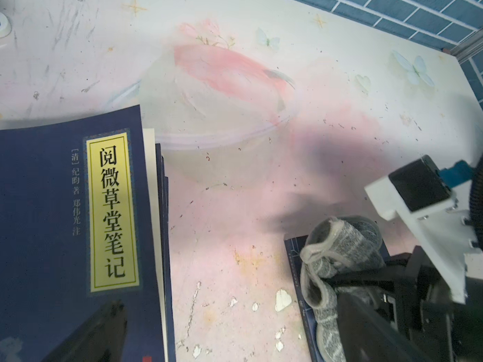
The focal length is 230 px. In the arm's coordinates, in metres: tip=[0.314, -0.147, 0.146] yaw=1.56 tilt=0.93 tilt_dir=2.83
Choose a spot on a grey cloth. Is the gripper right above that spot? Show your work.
Grey cloth: pixel (339, 251)
Going straight down, the gripper lands at: (177, 286)
Error right in the image ≈ 0.129 m
Error up in the image ≈ 0.025 m
Image right, in the arm's axes = (cos(yaw), sin(yaw)) = (cos(1.56), sin(1.56)) = (0.011, 1.000)
Image up, in the arm's axes = (-sin(yaw), cos(yaw)) = (-1.000, 0.011)
Move = error right × image right + error up × image up = 0.129 × (0.011, 1.000) + 0.025 × (-1.000, 0.011) = (-0.024, 0.129) m
Goal = tip + move = (0.314, -0.147) + (-0.024, 0.129) = (0.290, -0.018) m
Distance to move = √((-0.024)² + 0.129²) = 0.131 m
Lined up (within 0.02 m)? 0.131 ≥ 0.02, so no
